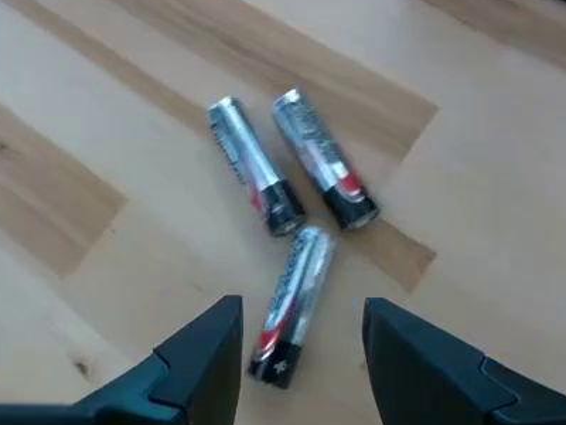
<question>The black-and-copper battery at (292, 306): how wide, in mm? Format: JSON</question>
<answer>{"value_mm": 13}</answer>
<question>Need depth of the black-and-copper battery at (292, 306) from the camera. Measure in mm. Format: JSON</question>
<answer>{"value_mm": 138}</answer>
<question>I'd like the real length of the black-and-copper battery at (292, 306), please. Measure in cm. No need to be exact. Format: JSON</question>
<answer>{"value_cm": 5}</answer>
